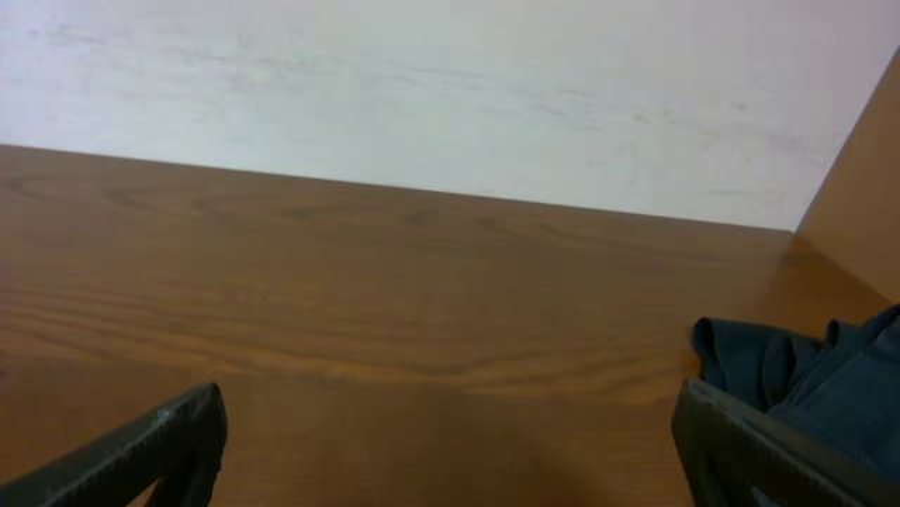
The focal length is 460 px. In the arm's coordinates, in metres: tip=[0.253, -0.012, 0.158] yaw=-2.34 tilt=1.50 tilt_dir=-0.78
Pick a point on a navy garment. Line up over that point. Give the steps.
Navy garment: pixel (823, 385)
Spot straight below the gripper: below the picture
Gap right in the picture ~ 0.273 m
Gap up in the picture ~ 0.164 m
Picture right, in the arm's axes = (cos(yaw), sin(yaw)) = (cos(-2.34), sin(-2.34)) = (-0.696, -0.718)
Picture up, in the arm's axes = (-sin(yaw), cos(yaw)) = (0.718, -0.696)
Move = gap right * picture right + gap up * picture up = 0.273 * (-0.696, -0.718) + 0.164 * (0.718, -0.696) = (-0.072, -0.310) m
Goal = tip + move = (0.253, -0.012) + (-0.072, -0.310) = (0.181, -0.322) m
Length of the move = sqrt((-0.072)**2 + (-0.310)**2) = 0.318 m
Already lined up (within 0.02 m)? 0.318 >= 0.02, so no
